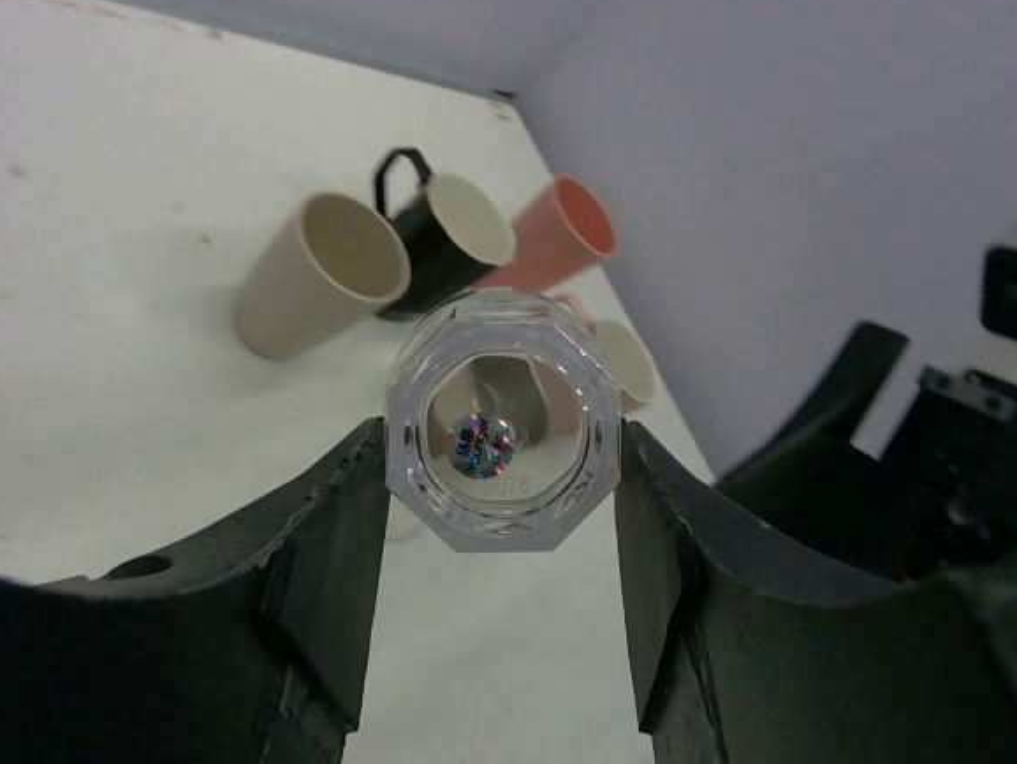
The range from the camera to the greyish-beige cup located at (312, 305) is 40 cm.
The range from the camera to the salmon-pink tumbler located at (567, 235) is 60 cm.
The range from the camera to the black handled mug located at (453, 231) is 52 cm.
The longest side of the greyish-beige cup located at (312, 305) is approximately 12 cm.
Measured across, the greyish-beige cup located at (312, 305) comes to 7 cm.
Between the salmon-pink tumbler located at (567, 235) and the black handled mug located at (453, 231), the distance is 12 cm.
